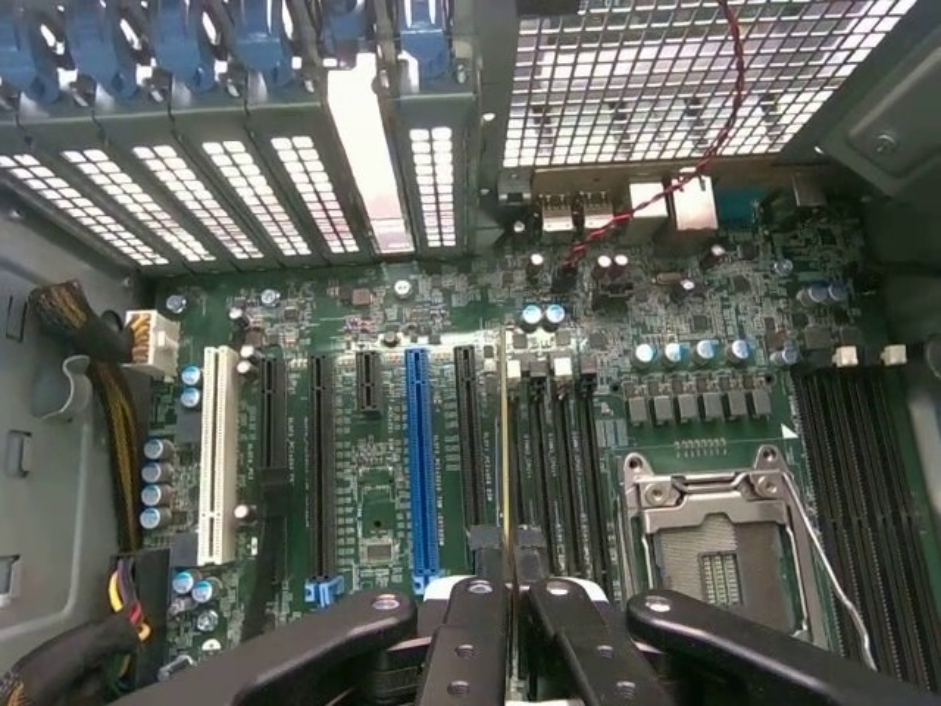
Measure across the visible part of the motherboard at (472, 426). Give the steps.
Real size ≈ 27.7 cm
Opposite edges: (150, 431), (800, 421)
Apparent size = sqrt((800 - 150)^2 + (431 - 421)^2) = 650 px
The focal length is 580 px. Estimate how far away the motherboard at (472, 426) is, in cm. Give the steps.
Depth = focal length * real size / apparent size = 580 * 27.7 / 650 = 24.7 cm
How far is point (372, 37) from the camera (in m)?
0.15
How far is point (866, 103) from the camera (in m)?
0.20
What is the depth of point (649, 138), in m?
0.22
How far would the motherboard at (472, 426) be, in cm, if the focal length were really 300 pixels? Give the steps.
Depth = focal length * real size / apparent size = 300 * 27.7 / 650 = 12.8 cm
